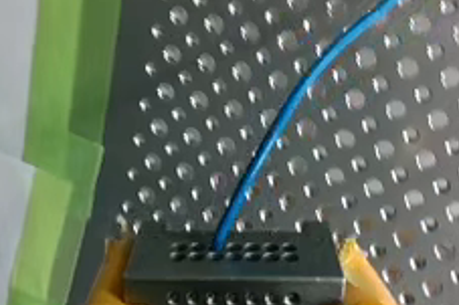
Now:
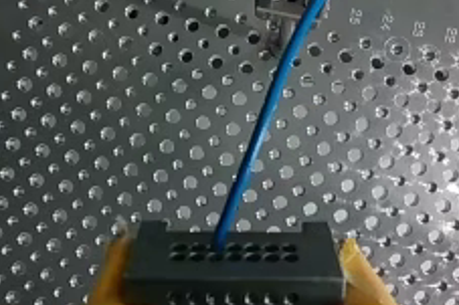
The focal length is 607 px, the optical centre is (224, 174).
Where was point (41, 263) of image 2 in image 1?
[205, 201]
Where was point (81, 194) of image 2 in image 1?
[255, 119]
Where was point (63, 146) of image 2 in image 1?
[233, 56]
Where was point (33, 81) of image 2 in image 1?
out of view
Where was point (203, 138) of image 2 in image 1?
[423, 45]
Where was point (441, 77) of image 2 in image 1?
out of view
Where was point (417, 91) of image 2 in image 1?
out of view
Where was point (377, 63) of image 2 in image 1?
out of view
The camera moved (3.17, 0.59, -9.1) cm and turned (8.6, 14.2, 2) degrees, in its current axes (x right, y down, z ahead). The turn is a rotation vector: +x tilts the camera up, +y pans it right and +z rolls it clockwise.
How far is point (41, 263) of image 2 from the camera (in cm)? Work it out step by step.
In image 1: (205, 201)
Lens distortion: small
With the camera's turn undone = (205, 201) rotated by (-8.6, -14.2, -2) degrees = (51, 300)
Shift in y = 300 - 263 = 37 px
Pixels from centre = 300 - 174 = 126 px
Depth = (focal length * move down - pixels from centre * move ahead) / shift = (607 * 0.59 - 126 * (-9.1)) / 37 = (358.13 - (-1146.6)) / 37 = 1504.73 / 37 = 40.7 cm
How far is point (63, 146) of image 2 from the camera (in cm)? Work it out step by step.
In image 1: (233, 56)
Lens distortion: small
With the camera's turn undone = (233, 56) rotated by (-8.6, -14.2, -2) degrees = (78, 149)
Shift in x = 78 - 63 = 15 px
Pixels from centre = 78 - 224 = -146 px
Depth = (focal length * move right - pixels from centre * move ahead) / shift = (607 * 3.17 - (-146) * (-9.1)) / 15 = (1924.19 - 1328.6) / 15 = 595.59 / 15 = 39.7 cm
